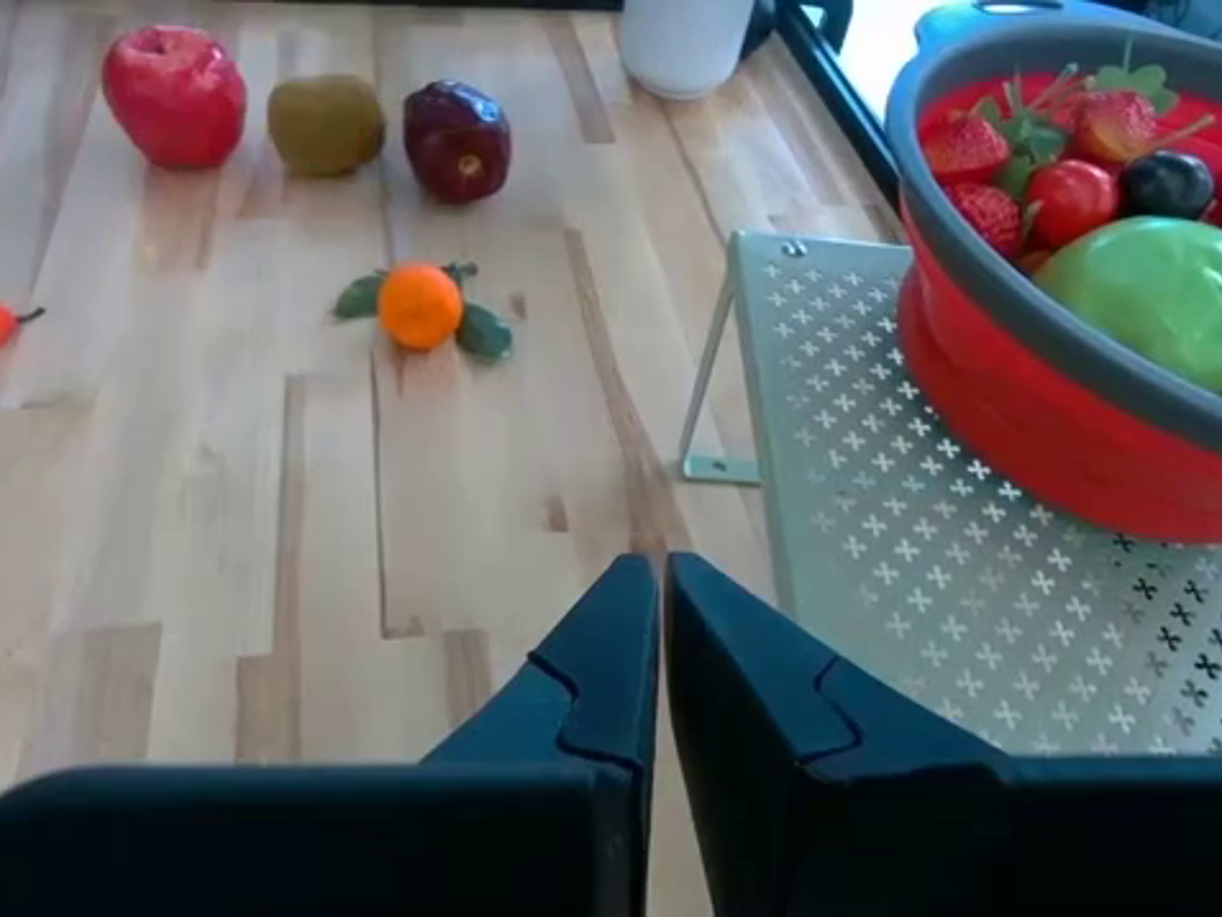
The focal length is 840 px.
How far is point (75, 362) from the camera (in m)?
0.41
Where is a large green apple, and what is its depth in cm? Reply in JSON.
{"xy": [1179, 285], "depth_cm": 20.9}
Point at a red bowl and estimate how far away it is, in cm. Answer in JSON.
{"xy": [1128, 446], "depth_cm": 19.9}
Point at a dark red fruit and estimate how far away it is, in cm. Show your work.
Position in the image: (457, 129)
Endpoints: (442, 80), (472, 199)
Size in the image = sqrt((472 - 442)^2 + (199 - 80)^2) = 123 px
Physical size: about 7.2 cm
Depth = focal length * physical size / size in the image = 840 * 7.2 / 123 = 49.2 cm
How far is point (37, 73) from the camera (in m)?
0.56
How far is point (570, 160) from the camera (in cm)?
57.1
